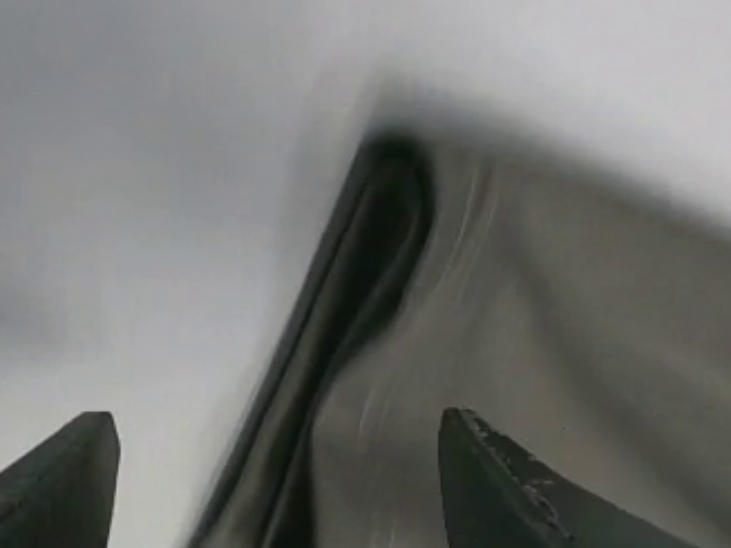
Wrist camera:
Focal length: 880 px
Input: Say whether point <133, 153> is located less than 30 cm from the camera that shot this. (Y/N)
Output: Y
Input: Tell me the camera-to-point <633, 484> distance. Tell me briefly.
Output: Point <633, 484> sits 25.2 cm from the camera.
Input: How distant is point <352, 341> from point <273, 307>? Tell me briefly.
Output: The direct distance between point <273, 307> and point <352, 341> works out to 2.1 cm.
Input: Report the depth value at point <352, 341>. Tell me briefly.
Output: The distance from the camera to point <352, 341> is 18.9 cm.
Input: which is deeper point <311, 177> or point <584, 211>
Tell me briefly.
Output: Of the two, point <311, 177> and point <584, 211>, the farther is point <584, 211>.
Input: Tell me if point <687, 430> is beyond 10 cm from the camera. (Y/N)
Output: Y
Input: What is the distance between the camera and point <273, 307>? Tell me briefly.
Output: The range from the camera to point <273, 307> is 17.7 cm.
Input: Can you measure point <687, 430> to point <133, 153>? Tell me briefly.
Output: Point <687, 430> and point <133, 153> sit about 17.8 cm from each other.
